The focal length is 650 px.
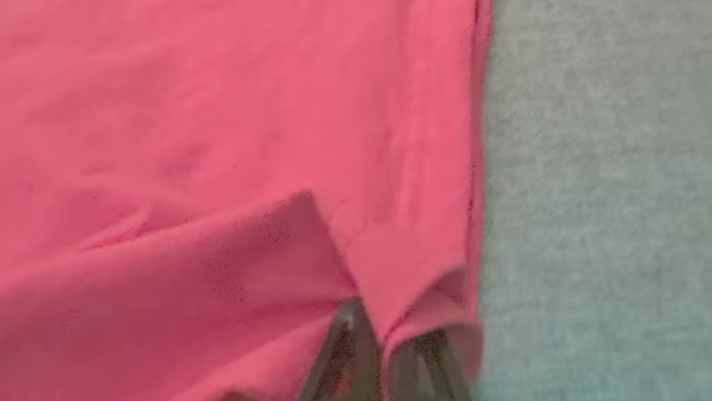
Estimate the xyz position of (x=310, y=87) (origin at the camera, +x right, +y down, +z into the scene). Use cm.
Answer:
(-1.2, -2.9, 16.9)

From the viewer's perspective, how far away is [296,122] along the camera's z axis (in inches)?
6.45

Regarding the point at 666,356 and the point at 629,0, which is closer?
the point at 666,356

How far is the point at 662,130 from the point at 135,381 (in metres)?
0.129

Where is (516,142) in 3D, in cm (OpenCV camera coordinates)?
(3.8, -1.4, 15.5)

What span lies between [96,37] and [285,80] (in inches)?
2.35

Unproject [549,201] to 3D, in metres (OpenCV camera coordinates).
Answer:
(0.044, 0.000, 0.145)

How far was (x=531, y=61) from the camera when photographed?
0.549 ft

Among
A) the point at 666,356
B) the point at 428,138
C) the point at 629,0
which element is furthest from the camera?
the point at 629,0

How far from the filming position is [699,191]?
0.465 ft

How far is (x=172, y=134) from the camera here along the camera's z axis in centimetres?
16.7

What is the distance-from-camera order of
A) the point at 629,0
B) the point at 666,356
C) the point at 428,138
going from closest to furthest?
the point at 666,356
the point at 428,138
the point at 629,0

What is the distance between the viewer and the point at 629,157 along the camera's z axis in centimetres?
14.8

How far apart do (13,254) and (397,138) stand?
0.095 meters

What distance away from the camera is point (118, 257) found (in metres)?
0.130

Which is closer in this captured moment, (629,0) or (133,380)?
(133,380)

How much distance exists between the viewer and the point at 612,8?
6.82 inches

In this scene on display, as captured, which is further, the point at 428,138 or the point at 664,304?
the point at 428,138

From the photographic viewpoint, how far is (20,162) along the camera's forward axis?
16.7 cm

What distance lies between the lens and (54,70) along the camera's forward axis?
7.19 inches

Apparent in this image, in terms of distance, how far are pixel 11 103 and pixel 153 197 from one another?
0.057 meters

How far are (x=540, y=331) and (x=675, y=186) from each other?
0.153 feet

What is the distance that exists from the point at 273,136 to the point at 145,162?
32 mm
